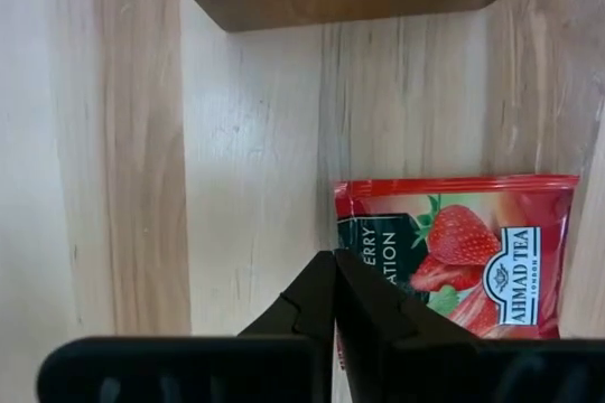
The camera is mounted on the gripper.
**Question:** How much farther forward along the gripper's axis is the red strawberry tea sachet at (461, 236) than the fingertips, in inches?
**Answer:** 0.2 inches.

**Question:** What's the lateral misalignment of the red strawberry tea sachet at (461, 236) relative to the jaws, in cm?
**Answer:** 3.9 centimeters to the right.

